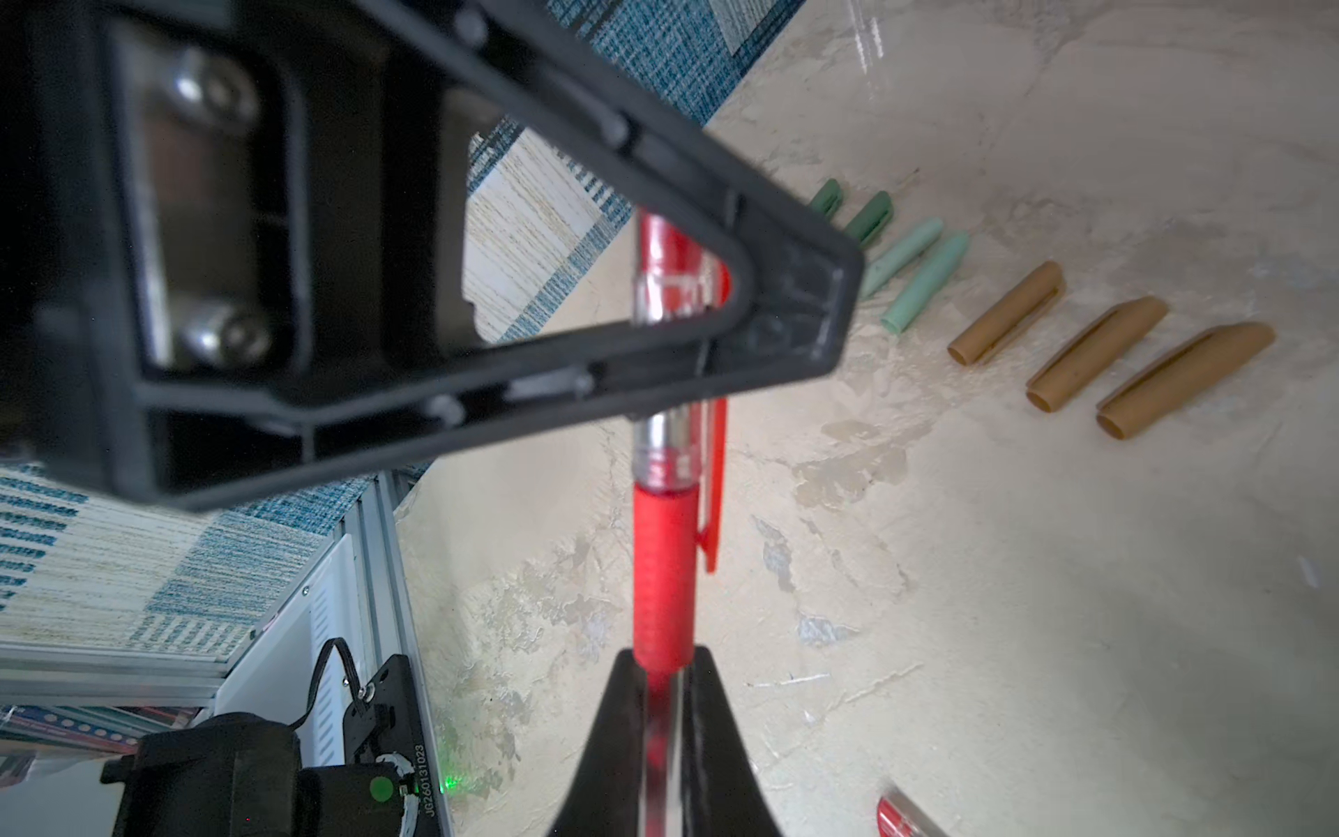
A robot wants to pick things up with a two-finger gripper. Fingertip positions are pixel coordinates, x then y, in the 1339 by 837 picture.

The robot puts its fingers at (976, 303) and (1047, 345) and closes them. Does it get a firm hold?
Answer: Yes

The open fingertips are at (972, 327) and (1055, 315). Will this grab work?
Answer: No

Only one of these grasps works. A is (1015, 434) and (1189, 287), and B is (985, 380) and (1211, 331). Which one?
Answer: A

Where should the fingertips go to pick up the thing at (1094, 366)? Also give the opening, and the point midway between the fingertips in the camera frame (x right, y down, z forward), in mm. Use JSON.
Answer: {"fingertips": [[1016, 422], [1174, 292]], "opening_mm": 79, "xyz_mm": [189, -22, 206]}

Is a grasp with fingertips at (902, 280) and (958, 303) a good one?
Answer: Yes

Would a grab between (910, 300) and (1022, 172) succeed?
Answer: No

